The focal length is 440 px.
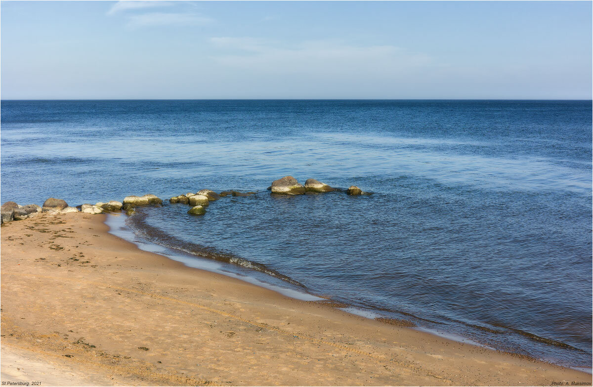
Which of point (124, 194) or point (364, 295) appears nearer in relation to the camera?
point (364, 295)

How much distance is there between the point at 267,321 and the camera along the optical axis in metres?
14.9

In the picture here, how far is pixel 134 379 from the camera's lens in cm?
1061

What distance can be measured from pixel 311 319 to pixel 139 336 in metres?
5.65

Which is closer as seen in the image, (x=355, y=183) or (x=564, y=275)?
(x=564, y=275)

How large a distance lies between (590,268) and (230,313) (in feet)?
55.4

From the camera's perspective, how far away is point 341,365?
12047mm

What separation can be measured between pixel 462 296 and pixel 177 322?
36.4 feet

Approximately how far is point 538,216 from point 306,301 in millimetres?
19402

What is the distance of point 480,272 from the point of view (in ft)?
65.7

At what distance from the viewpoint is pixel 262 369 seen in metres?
11.6

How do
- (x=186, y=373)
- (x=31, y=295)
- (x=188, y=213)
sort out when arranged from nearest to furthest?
(x=186, y=373), (x=31, y=295), (x=188, y=213)

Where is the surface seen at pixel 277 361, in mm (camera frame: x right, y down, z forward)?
(-520, 4582, 12055)

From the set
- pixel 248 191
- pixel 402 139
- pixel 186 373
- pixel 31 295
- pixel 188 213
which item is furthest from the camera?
pixel 402 139

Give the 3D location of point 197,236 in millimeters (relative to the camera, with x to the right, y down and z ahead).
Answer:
(-5749, 2507, 25703)

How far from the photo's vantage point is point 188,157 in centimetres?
5481

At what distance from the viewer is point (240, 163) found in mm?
50500

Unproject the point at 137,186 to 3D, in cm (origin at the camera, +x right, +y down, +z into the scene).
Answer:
(-1391, -65, 3859)

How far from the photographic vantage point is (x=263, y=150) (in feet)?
198

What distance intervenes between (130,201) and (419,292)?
22288mm

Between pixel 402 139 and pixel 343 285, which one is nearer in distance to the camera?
pixel 343 285

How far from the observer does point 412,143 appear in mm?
67625

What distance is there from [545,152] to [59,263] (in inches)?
2208
